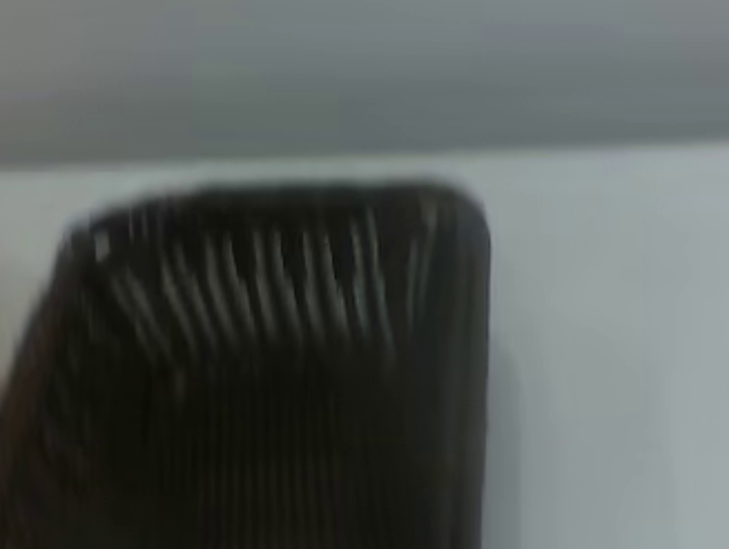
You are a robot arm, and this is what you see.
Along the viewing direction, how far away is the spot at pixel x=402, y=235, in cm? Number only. 64.8
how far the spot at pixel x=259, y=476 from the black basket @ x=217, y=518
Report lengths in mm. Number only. 29
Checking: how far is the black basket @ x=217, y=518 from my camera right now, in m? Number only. 0.607
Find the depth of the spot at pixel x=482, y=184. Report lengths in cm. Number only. 75.7
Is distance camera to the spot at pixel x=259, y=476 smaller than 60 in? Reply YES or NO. YES
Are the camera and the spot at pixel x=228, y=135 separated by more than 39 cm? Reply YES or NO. YES
